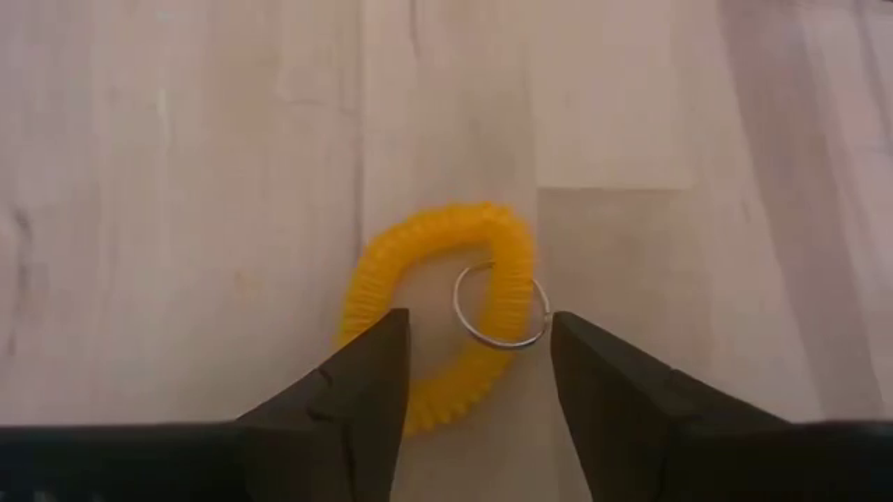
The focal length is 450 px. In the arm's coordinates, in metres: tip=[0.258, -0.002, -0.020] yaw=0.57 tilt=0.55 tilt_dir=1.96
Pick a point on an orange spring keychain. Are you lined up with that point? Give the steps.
Orange spring keychain: pixel (436, 320)
Going straight down, the gripper lands at: (485, 330)
Offset right in the image ≈ -0.012 m
Offset up in the image ≈ 0.002 m
Image right, in the arm's axes = (cos(yaw), sin(yaw)) = (cos(0.57), sin(0.57)) = (0.842, 0.540)
Image up, in the arm's axes = (-sin(yaw), cos(yaw)) = (-0.540, 0.842)
Move = offset right · image right + offset up · image up = -0.012 · (0.842, 0.540) + 0.002 · (-0.540, 0.842) = (-0.011, -0.005) m
New position = tip + move = (0.258, -0.002) + (-0.011, -0.005) = (0.247, -0.007) m
Length of the move = √((-0.011)² + (-0.005)²) = 0.012 m
Lined up (within 0.02 m)? 0.012 < 0.02, so yes
